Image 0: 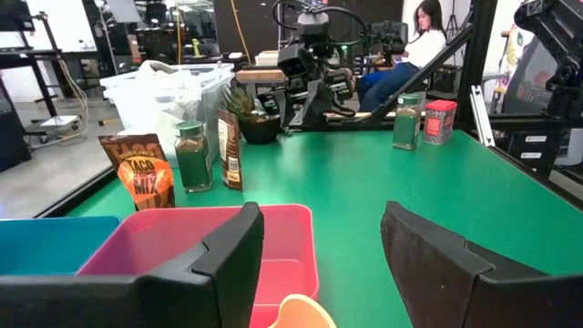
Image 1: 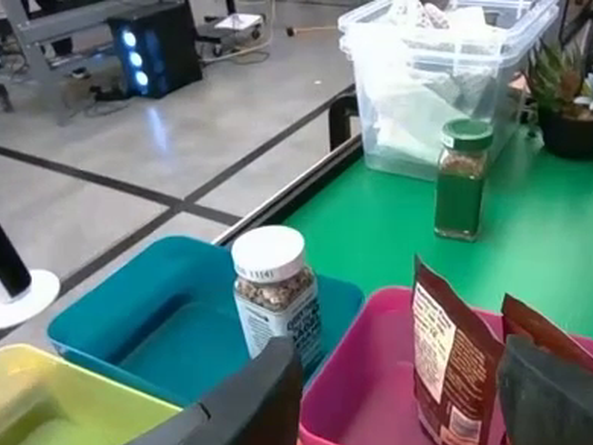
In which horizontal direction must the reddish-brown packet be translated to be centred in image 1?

left

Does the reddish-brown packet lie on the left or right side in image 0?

left

